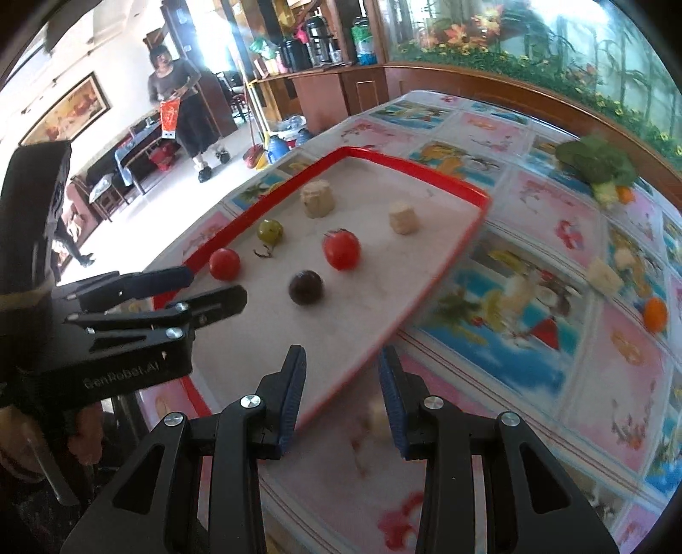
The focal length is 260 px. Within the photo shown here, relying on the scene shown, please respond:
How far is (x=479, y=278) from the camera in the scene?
19.2 cm

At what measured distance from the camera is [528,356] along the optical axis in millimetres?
147

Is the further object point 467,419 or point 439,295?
point 439,295

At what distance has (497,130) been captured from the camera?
326 mm

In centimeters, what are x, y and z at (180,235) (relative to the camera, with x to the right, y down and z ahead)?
(-21.5, -6.7, 30.6)

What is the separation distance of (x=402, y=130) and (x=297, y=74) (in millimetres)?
1336

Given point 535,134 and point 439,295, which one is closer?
point 439,295

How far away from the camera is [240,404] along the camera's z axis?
74mm

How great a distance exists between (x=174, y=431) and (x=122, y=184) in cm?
399.3

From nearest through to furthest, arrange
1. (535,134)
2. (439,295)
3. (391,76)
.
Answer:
(439,295) < (535,134) < (391,76)

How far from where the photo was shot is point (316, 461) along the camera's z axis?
14.1cm

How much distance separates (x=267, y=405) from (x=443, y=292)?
15.9 cm

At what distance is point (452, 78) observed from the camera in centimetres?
82.3

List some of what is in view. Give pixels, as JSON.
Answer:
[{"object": "orange fruit", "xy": [655, 313]}, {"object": "pale chunk", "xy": [603, 275]}, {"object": "desk", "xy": [631, 362]}]

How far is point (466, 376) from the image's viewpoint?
0.503 ft

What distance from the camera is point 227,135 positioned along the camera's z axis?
299.3 centimetres

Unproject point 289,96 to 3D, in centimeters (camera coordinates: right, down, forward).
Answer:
(-39.3, -150.3, 168.5)

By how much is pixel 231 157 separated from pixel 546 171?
9.137 ft
